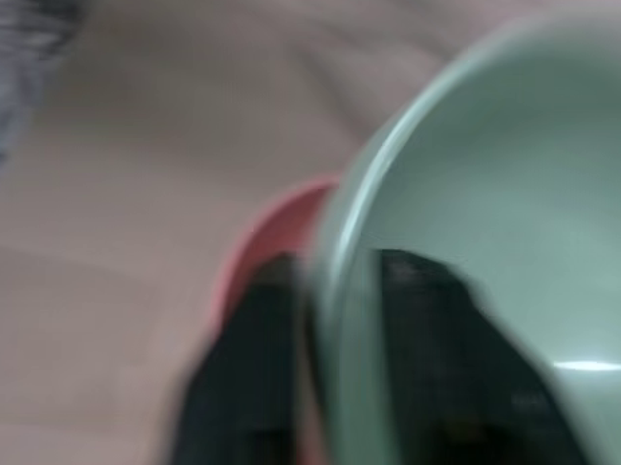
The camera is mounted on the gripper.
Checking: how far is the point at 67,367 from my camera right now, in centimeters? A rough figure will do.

That's 18 cm.

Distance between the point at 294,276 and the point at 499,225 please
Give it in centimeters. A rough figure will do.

Close to 8 cm.

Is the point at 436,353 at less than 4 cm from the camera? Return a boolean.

false

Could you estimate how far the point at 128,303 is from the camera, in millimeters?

Depth: 196 mm.

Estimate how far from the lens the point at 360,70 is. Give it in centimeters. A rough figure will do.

Somewhere near 30 cm.

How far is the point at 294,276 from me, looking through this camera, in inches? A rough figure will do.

The depth is 3 in.

